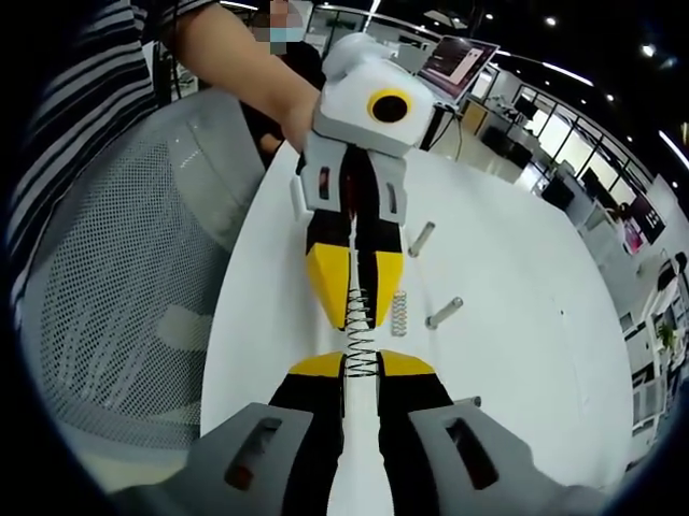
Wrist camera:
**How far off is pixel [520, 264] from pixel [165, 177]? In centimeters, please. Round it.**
approx. 58 cm

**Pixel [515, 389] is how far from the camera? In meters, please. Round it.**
approx. 0.20 m

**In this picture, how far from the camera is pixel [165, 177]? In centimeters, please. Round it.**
approx. 18 cm

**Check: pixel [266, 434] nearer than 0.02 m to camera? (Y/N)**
N

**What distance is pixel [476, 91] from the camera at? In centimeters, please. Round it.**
approx. 370 cm

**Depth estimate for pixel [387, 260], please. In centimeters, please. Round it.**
approx. 14 cm

